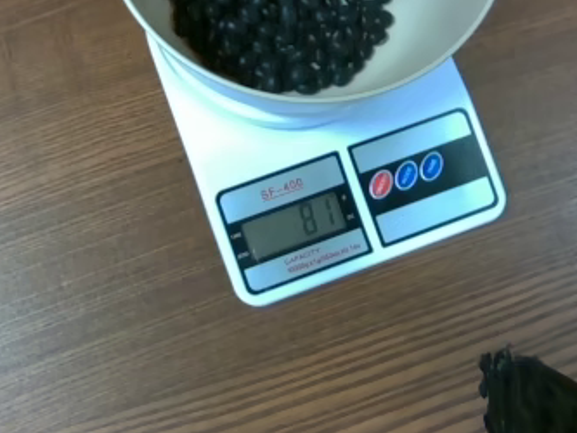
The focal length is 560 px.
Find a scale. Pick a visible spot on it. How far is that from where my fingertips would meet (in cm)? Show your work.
Where the fingertips would meet: at (234, 380), depth ≈ 9.5 cm
Scale: at (347, 187), depth ≈ 29.2 cm
Ahead = object depth - fingertip depth = 29.2 - 9.5 = 19.7 cm
Right of the fingertips ≈ 5.6 cm
Down from the fingertips ≈ -3.0 cm
Straight-line distance = sqrt(ahead^2 + right^2 + down^2) = sqrt(19.7^2 + 5.6^2 + (-3.0)^2) = 20.7 cm
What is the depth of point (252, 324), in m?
0.299
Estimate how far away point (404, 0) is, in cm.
28.4
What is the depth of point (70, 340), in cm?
29.5
